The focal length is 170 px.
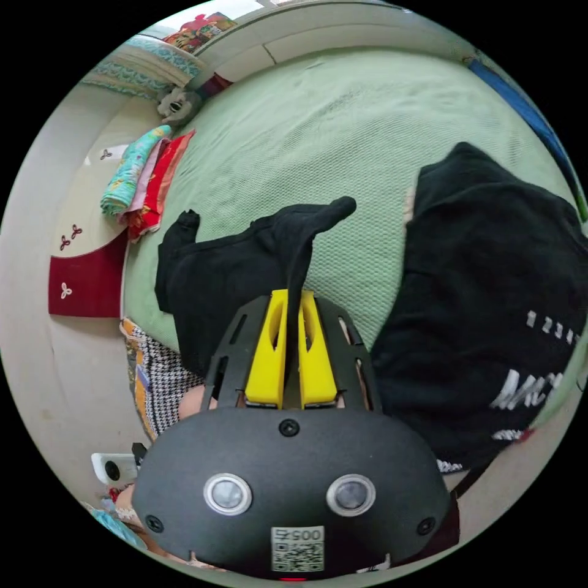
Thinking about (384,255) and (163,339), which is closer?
(384,255)

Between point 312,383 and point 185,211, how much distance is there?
0.58 meters

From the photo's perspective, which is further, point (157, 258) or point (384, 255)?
point (157, 258)

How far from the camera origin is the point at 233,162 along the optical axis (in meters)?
0.38

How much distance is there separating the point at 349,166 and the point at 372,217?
0.11 metres

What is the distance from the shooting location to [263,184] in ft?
1.04

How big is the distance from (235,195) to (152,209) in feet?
2.09

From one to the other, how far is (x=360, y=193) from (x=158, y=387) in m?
1.17

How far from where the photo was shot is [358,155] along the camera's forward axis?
22.6 centimetres

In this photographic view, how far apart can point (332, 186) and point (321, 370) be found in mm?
287

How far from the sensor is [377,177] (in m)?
0.21

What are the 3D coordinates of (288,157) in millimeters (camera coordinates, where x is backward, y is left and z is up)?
(-292, 17, 296)

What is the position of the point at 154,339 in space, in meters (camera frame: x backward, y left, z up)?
(-0.592, 0.629, -0.182)

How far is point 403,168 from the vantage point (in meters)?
0.19

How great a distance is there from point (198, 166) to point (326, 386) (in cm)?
79.3

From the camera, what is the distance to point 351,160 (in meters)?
0.23

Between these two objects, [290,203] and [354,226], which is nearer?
[354,226]

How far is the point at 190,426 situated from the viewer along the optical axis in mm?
42

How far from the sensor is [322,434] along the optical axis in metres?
0.04

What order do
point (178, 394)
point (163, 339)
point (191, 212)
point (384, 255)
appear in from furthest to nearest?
1. point (178, 394)
2. point (163, 339)
3. point (191, 212)
4. point (384, 255)

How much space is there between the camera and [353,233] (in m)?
0.23

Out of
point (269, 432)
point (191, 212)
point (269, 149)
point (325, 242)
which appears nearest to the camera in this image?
point (269, 432)

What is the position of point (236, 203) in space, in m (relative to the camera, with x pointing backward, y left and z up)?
(-0.351, 0.141, 0.219)
